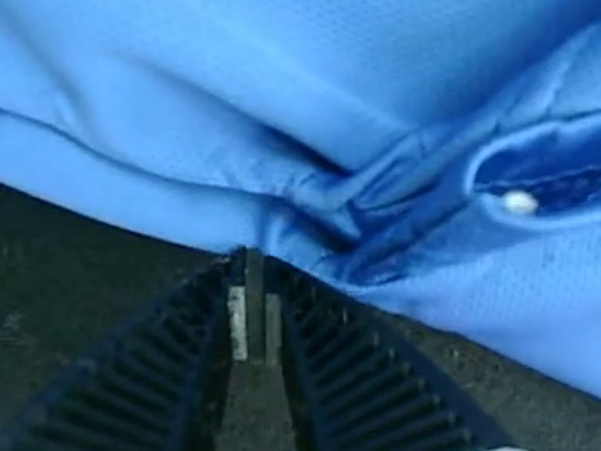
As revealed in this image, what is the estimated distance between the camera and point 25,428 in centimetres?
8.6

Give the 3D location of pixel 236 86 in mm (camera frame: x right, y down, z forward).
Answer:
(-11, -23, 116)

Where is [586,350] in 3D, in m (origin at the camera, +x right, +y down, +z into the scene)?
(0.055, 0.024, 0.138)

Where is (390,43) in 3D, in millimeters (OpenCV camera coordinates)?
(15, -31, 116)

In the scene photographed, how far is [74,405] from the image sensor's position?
0.091 m

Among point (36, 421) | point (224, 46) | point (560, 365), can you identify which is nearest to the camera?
point (36, 421)

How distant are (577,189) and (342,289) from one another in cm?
4.4

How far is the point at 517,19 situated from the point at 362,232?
0.148 ft

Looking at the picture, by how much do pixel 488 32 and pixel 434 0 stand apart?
0.036 feet

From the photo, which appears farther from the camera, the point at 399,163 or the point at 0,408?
the point at 0,408

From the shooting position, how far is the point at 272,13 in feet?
0.370

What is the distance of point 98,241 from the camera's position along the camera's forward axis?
138 mm

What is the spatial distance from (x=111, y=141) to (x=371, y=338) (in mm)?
56

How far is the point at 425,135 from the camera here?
12.1 cm

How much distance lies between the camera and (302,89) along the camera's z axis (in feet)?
0.386

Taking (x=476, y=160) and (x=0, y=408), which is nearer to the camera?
(x=476, y=160)

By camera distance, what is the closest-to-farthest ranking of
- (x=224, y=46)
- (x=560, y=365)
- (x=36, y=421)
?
(x=36, y=421) < (x=224, y=46) < (x=560, y=365)

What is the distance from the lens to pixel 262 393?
15.7cm

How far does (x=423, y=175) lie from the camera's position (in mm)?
120

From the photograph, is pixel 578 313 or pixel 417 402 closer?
pixel 417 402

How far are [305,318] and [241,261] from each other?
0.77 inches

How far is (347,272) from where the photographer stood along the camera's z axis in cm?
12.9
